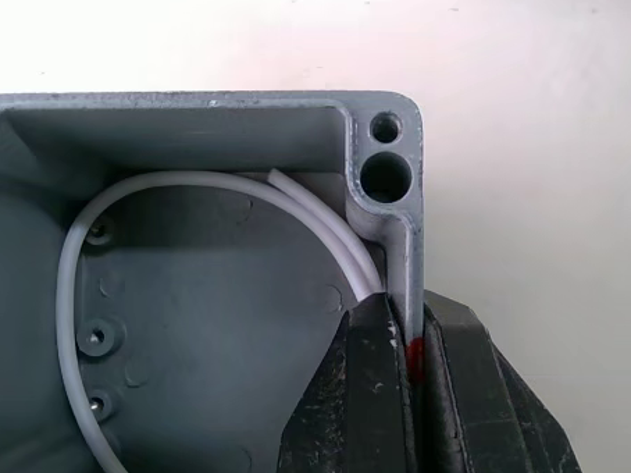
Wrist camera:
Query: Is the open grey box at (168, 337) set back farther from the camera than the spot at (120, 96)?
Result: yes
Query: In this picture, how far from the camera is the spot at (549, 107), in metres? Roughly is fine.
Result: 0.13 m or so.
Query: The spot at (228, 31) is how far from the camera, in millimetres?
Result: It's 128 mm away.
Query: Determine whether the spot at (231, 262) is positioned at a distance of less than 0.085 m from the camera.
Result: no
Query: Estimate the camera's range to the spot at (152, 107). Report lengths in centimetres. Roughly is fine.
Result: Its depth is about 8 cm.
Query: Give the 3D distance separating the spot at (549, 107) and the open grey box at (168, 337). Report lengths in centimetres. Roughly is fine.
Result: Best guess: 10 cm.
